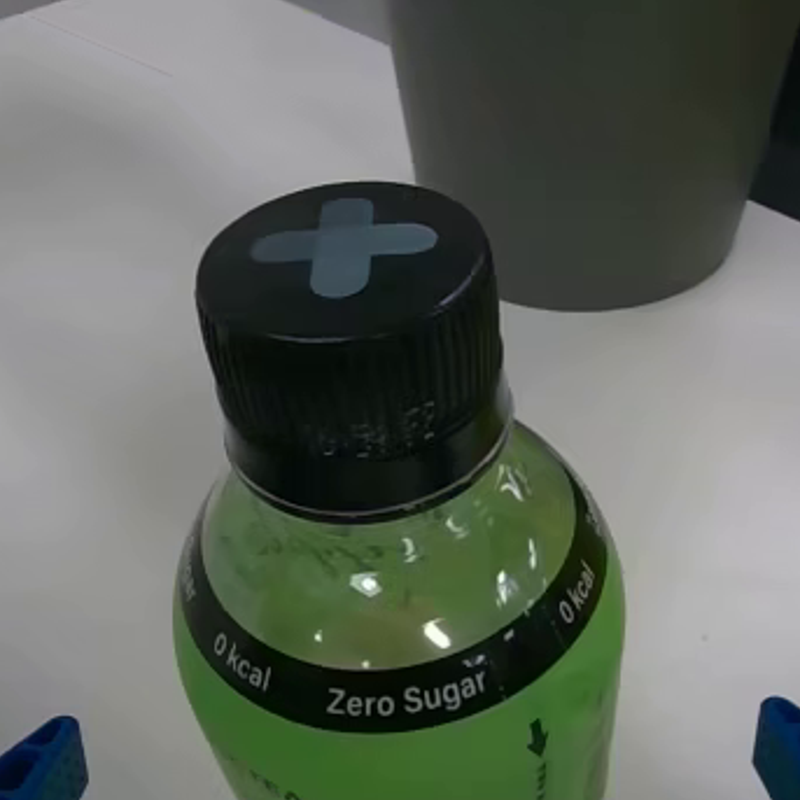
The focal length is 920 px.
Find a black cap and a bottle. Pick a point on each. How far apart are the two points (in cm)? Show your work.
Black cap: pixel (346, 346), depth ≈ 8.1 cm
Bottle: pixel (404, 640), depth ≈ 10.1 cm
Difference in the image plane ≈ 3.0 cm
Depth difference = 10.1 - 8.1 = 2.0 cm
Distance = √(difference in the image plane² + depth difference²) = √(3.0² + 2.0²) = 3.6 cm
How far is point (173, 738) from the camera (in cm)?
28.5
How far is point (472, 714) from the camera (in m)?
0.103
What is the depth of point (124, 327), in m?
0.440
